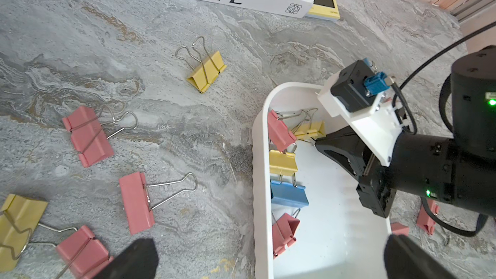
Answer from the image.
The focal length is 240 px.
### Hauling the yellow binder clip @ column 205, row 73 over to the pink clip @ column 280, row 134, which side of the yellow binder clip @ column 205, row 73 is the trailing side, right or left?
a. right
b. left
b

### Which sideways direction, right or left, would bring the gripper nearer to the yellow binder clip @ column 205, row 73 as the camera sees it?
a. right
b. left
b

